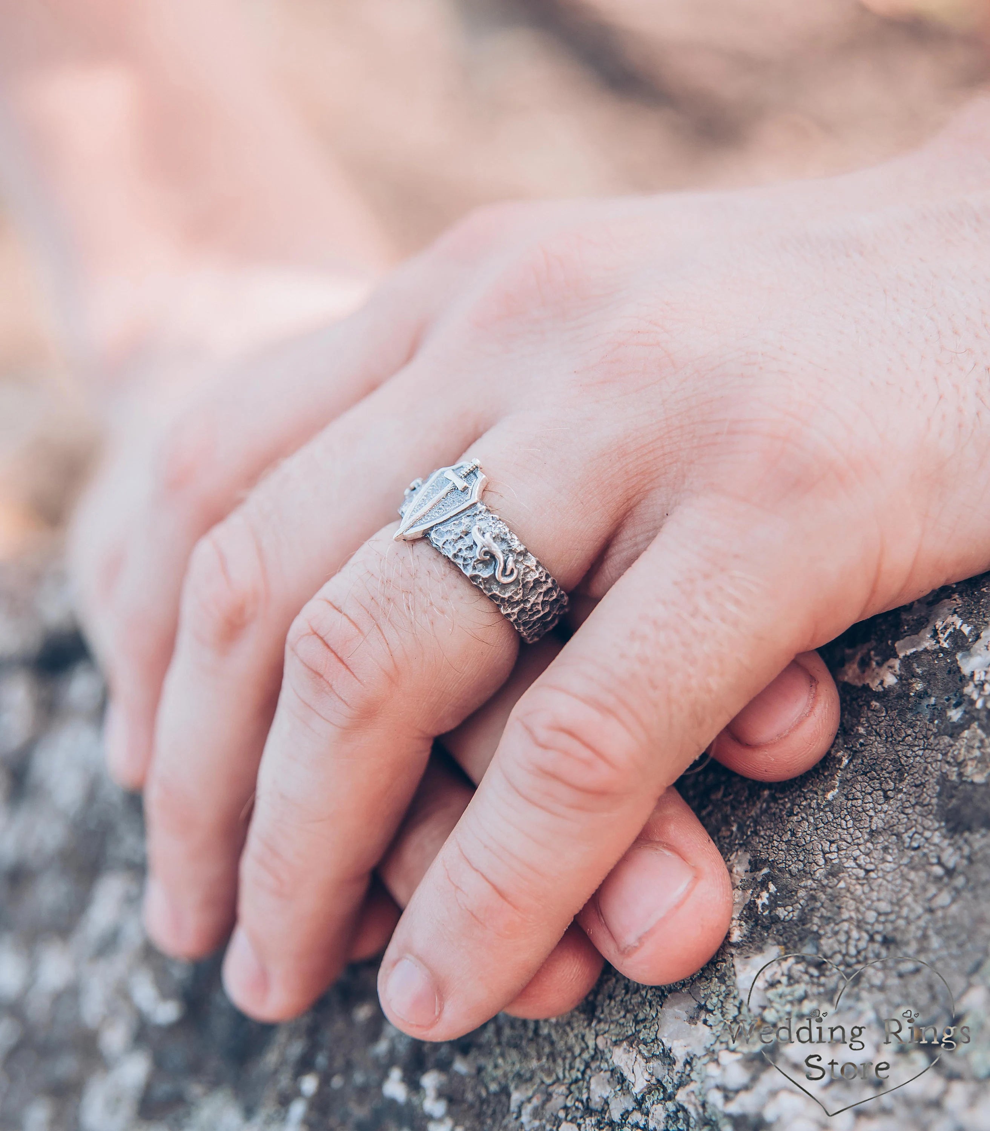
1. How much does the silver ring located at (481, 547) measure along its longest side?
21 mm
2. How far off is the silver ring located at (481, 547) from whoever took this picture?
112 mm
